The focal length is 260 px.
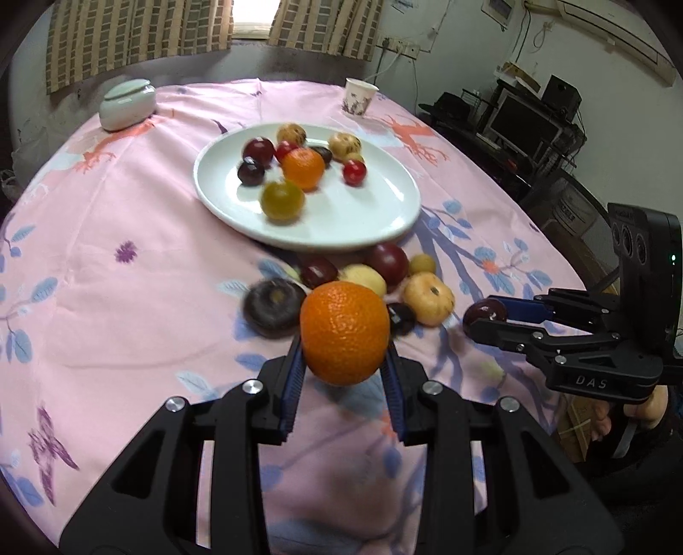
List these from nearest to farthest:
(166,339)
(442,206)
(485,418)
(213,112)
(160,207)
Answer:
(485,418) < (166,339) < (160,207) < (442,206) < (213,112)

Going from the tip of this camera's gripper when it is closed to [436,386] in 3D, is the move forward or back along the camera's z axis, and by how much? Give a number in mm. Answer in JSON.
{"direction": "back", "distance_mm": 55}

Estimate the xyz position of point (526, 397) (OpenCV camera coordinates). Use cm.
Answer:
(15.0, 10.3, 15.6)

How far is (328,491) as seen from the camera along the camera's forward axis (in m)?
0.108

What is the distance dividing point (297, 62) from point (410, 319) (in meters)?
1.235

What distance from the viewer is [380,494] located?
10.9 cm

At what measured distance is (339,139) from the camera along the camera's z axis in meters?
0.324

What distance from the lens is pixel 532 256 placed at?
0.321 meters

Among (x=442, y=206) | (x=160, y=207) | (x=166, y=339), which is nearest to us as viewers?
(x=166, y=339)

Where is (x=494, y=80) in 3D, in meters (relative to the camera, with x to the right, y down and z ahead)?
(0.948, -1.188, 1.094)

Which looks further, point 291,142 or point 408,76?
point 408,76

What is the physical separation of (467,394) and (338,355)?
142mm

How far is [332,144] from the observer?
32.6 cm

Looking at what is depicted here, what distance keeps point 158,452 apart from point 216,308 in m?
0.139

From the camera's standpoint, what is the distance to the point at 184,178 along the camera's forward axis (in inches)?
10.11

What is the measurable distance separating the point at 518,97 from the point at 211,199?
169.2 centimetres

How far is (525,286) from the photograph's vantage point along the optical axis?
272 mm

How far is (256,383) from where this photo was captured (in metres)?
0.077

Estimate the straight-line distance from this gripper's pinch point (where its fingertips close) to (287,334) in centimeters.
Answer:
5.5

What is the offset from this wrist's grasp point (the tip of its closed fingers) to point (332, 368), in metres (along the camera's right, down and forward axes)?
(-0.003, 0.001, -0.039)

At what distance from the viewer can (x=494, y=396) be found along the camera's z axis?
0.162 metres

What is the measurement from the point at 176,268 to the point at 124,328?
0.068 m

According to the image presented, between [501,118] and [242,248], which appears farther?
[501,118]

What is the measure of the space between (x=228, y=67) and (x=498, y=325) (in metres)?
1.272

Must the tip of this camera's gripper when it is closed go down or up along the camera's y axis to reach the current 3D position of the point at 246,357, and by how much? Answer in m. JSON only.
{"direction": "down", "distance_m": 0.023}

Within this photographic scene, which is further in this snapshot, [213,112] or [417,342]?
[213,112]

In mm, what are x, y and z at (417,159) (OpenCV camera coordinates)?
(136, -199, 427)
